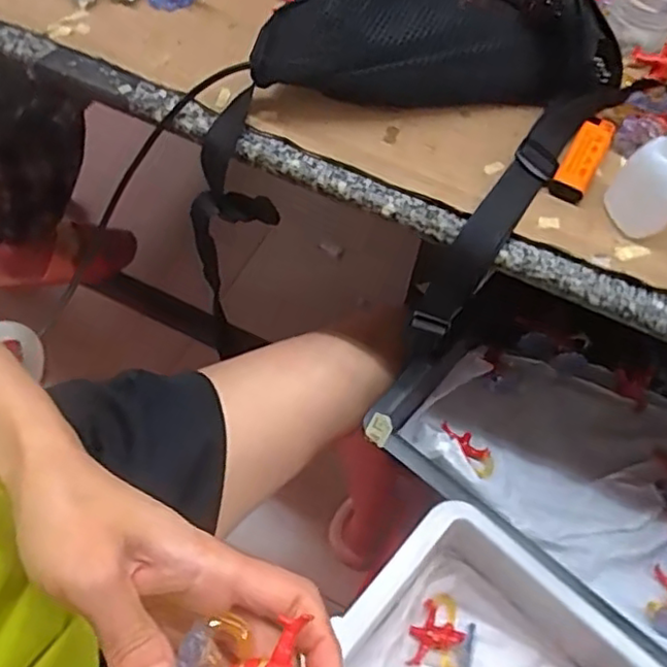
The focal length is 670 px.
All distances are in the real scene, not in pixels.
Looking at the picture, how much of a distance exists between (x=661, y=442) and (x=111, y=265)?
87.9 cm

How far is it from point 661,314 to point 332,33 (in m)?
0.288

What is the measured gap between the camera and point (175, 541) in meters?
0.253

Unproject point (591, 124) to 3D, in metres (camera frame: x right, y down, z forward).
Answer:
(0.185, -0.151, 0.465)

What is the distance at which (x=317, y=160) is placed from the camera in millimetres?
468

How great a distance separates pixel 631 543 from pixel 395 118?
41.3 cm

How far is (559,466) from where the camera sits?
0.623 m

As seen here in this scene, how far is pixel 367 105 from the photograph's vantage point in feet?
1.568

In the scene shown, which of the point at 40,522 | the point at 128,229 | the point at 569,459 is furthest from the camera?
the point at 128,229

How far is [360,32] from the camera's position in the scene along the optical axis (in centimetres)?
44.8

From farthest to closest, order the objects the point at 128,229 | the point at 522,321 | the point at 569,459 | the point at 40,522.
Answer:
the point at 128,229
the point at 522,321
the point at 569,459
the point at 40,522

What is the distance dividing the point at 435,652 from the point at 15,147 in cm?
76.5

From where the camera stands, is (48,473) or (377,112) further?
(377,112)

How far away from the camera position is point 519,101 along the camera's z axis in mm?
481

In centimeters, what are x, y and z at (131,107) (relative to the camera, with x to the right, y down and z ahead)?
(-15.3, -17.3, 50.4)

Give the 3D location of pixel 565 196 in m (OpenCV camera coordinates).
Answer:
(0.158, -0.094, 0.444)

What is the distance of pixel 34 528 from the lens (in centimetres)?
24.7

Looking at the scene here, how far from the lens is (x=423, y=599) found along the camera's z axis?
0.549m

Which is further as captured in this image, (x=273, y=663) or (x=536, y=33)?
(x=536, y=33)

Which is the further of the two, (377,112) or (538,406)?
(538,406)

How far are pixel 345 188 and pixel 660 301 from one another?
0.221 m

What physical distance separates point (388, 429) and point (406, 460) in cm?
2.8

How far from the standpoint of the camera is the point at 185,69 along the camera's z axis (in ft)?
1.681
